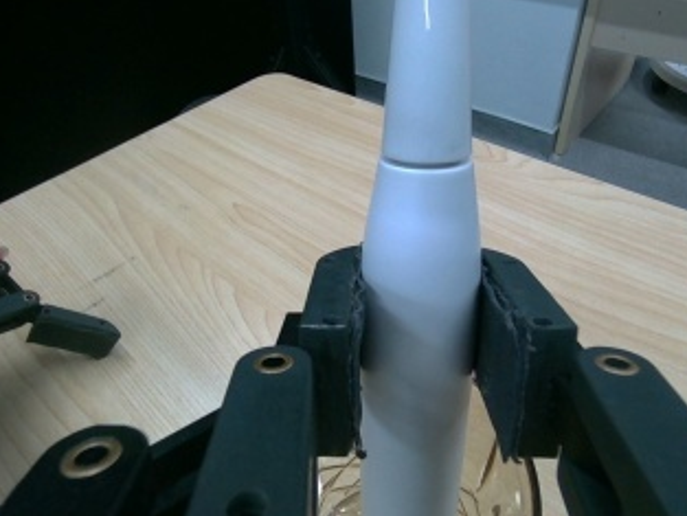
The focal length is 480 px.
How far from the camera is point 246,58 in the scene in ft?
4.655

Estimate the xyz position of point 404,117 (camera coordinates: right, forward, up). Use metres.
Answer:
(0.010, 0.079, 0.023)

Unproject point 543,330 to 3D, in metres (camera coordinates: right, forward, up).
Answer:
(0.030, 0.070, -0.011)

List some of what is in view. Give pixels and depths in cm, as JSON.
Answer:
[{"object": "white electric toothbrush", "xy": [422, 247], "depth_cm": 8.3}]

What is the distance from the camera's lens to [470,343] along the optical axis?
0.305 feet

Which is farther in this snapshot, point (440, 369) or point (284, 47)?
point (284, 47)

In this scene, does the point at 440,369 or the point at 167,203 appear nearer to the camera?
the point at 440,369

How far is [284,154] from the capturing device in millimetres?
408

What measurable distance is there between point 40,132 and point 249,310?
1096 millimetres

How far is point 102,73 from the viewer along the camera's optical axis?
1.164 m

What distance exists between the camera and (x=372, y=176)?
14.74 inches

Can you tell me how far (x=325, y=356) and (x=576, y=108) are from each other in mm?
1442

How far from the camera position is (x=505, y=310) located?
80 mm

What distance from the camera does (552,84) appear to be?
1248 millimetres

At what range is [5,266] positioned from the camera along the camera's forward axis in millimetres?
255

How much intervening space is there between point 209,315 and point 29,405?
100mm

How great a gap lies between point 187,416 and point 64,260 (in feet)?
0.547

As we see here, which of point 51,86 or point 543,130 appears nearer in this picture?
point 51,86
